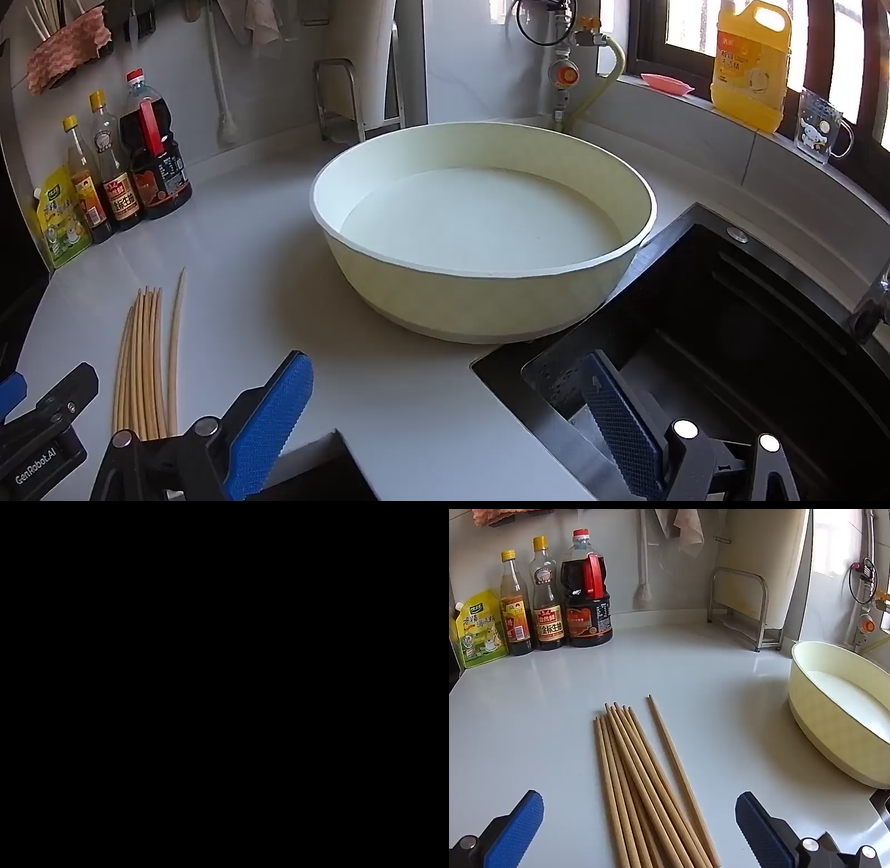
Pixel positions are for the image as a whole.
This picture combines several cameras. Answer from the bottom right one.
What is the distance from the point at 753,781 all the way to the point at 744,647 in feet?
1.202

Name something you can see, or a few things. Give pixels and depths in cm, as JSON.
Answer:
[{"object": "white tabletop", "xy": [523, 745], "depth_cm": 24.0}, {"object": "chopsticks", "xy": [656, 808], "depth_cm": 18.0}]

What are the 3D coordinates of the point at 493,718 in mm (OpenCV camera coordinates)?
(-256, 35, 280)

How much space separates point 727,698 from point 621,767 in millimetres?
192

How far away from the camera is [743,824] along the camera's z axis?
0.092 meters

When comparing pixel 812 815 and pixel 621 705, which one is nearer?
pixel 812 815

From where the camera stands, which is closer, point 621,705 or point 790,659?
point 621,705

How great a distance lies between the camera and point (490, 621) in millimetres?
429

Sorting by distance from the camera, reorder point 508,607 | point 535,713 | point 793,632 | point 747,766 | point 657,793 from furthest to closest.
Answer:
1. point 793,632
2. point 508,607
3. point 535,713
4. point 747,766
5. point 657,793

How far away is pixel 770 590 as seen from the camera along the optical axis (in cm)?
43.4

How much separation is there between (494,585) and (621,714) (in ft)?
1.513

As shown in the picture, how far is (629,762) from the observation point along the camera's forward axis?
0.715 feet

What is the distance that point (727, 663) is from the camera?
1.448 feet

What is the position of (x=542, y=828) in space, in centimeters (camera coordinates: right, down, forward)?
(-10.8, 11.8, 15.8)

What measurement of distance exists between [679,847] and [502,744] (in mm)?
241

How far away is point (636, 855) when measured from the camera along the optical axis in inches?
5.76

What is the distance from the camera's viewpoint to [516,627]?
427 mm

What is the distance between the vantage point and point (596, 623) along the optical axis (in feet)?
1.541
